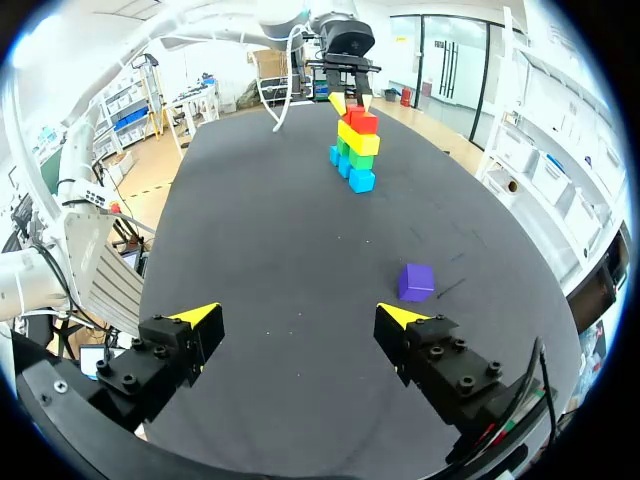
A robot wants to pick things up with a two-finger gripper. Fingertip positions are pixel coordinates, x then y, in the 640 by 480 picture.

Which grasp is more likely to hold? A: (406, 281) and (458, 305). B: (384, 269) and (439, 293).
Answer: B

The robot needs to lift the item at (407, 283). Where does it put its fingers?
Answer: [[382, 272], [440, 303]]

